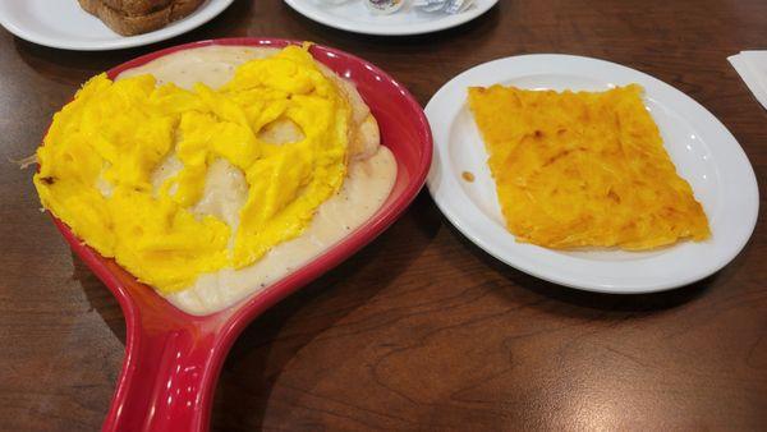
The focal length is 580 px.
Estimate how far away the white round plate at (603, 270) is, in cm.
33.8
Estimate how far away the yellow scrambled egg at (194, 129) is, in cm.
28.3
